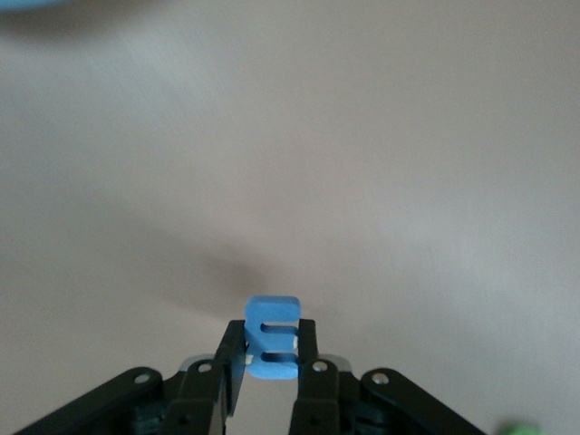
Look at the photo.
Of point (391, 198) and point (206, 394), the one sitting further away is point (391, 198).
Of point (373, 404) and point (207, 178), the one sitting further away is point (207, 178).
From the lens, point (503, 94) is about 0.19 metres away.
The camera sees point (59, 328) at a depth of 0.19 metres.
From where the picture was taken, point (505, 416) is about 0.22 metres away.
